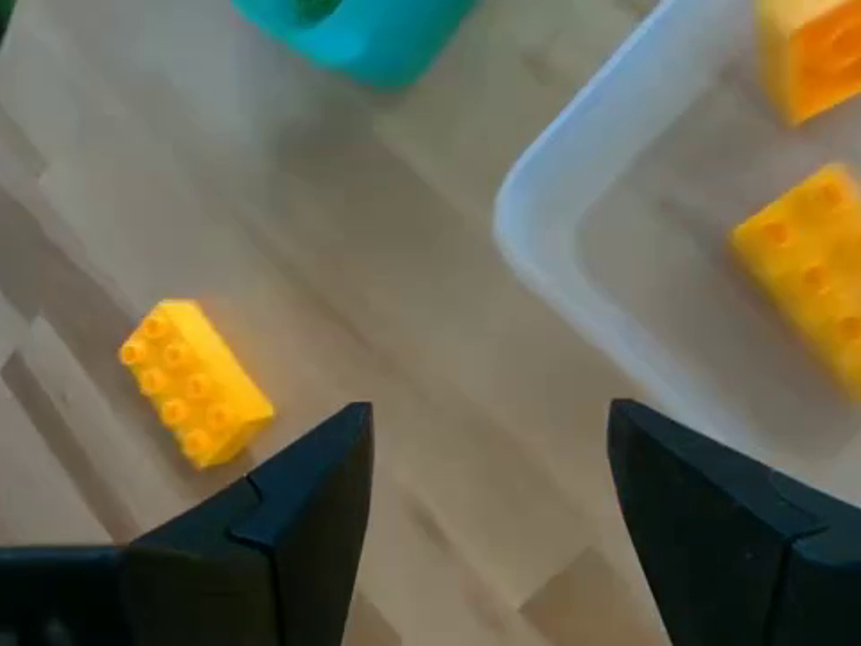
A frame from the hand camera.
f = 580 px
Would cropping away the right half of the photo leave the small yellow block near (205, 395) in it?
yes
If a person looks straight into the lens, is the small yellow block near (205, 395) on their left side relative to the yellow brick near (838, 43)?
no
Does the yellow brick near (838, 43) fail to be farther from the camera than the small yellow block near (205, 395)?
yes
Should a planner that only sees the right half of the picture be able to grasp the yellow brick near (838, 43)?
yes
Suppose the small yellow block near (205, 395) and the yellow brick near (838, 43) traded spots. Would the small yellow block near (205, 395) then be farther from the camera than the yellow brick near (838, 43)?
no
